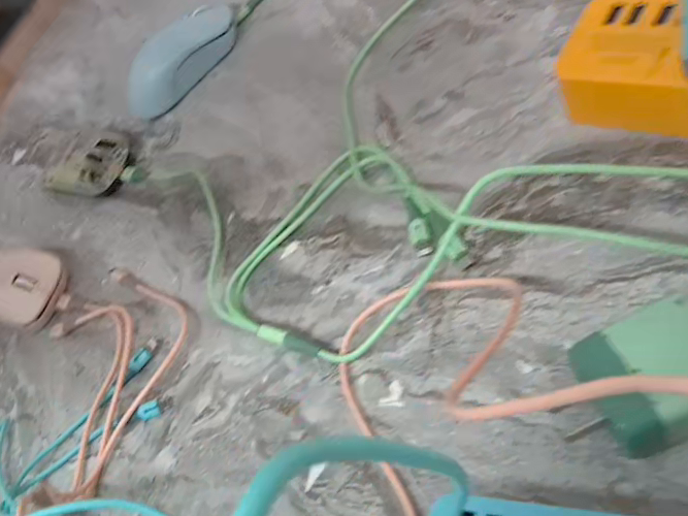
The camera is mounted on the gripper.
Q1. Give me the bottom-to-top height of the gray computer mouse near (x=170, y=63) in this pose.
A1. ~32 mm

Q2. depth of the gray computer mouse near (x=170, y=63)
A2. ~542 mm

